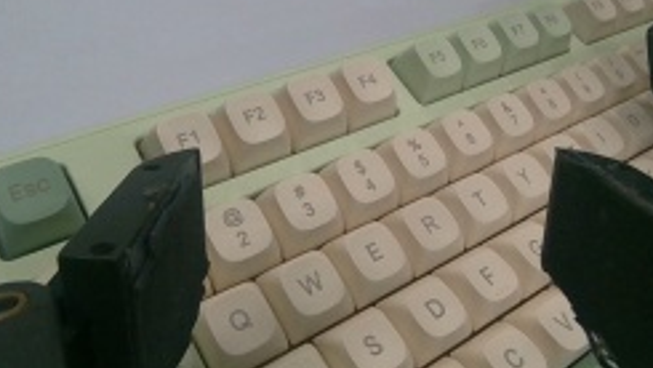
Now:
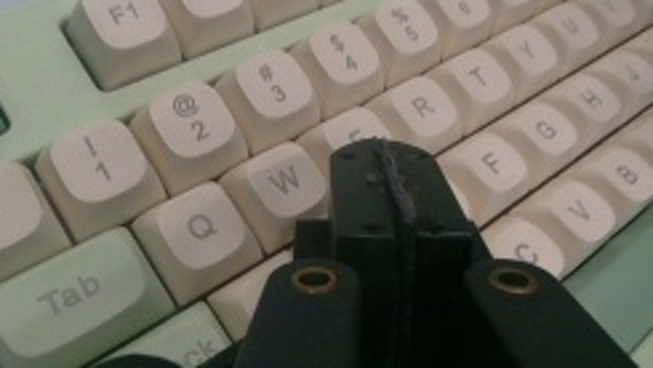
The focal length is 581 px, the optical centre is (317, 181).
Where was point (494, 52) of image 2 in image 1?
[494, 176]
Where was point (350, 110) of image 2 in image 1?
[368, 224]
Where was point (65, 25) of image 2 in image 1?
[139, 142]
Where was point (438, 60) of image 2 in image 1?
[445, 182]
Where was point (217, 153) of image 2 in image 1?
[256, 258]
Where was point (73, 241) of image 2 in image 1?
hidden
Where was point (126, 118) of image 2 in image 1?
hidden
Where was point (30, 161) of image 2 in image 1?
hidden
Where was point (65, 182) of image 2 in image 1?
hidden
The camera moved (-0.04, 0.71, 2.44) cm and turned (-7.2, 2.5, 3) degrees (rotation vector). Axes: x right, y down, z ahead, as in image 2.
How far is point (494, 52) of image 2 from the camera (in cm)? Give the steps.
In image 1: (494, 176)
Lens distortion: small
Corrected for the turn = (494, 176) rotated by (7.2, -2.5, -3) degrees = (466, 94)
Parallax in y = 94 - 52 = 42 px
Pixels from centre = 94 - 181 = -87 px
Depth = (focal length · move down - pixels from centre · move ahead) / parallax = (581 · 0.71 - (-87) · 2.44) / 42 = (412.51 - (-212.28)) / 42 = 624.79 / 42 = 14.9 cm
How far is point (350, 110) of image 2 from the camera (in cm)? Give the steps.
In image 1: (368, 224)
Lens distortion: small
Corrected for the turn = (368, 224) rotated by (7.2, -2.5, -3) degrees = (343, 149)
Parallax in y = 149 - 110 = 39 px
Pixels from centre = 149 - 181 = -32 px
Depth = (focal length · move down - pixels from centre · move ahead) / parallax = (581 · 0.71 - (-32) · 2.44) / 39 = (412.51 - (-78.08)) / 39 = 490.59 / 39 = 12.6 cm
